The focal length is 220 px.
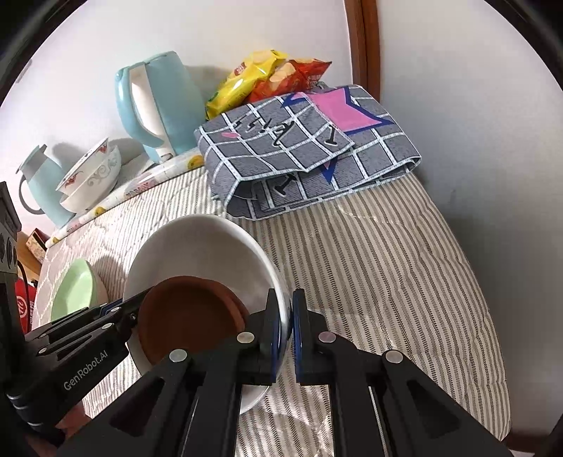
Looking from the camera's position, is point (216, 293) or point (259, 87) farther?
point (259, 87)

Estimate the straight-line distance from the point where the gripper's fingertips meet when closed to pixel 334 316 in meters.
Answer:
0.07

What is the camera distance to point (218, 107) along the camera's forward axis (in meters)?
0.32

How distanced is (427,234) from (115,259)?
1.362 feet

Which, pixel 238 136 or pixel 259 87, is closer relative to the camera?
pixel 238 136

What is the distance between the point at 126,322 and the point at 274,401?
0.421 feet

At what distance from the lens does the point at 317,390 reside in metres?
0.14

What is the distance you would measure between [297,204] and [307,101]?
0.476 ft

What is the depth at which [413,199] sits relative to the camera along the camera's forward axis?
0.735ft

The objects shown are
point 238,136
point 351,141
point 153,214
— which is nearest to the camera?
point 351,141

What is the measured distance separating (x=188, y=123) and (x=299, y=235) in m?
0.27

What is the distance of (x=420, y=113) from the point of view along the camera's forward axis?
299 mm

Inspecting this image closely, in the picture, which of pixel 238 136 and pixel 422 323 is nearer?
pixel 422 323

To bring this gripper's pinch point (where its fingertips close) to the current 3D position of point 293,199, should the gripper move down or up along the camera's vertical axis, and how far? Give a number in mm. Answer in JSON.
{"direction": "up", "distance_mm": 82}

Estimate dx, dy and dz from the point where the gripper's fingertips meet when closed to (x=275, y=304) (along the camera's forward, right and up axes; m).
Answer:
(-0.032, -0.006, 0.006)

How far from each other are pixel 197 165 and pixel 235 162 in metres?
0.14

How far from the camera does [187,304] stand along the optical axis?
0.389 ft

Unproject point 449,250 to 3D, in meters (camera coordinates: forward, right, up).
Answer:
(0.184, 0.176, -0.012)

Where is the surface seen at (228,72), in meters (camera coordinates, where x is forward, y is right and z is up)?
(0.352, -0.124, 0.358)

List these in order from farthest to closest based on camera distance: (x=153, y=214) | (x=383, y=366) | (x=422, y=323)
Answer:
(x=153, y=214) > (x=422, y=323) > (x=383, y=366)

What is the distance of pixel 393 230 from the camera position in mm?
209

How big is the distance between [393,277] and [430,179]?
0.30m

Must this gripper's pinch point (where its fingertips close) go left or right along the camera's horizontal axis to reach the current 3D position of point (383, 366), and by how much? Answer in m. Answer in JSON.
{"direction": "right", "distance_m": 0.033}

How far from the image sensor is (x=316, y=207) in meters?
0.24

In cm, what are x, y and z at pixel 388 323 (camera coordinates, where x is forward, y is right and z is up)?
(16.2, 8.9, -7.3)

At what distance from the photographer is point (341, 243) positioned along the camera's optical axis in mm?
211

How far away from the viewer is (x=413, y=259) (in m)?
0.19
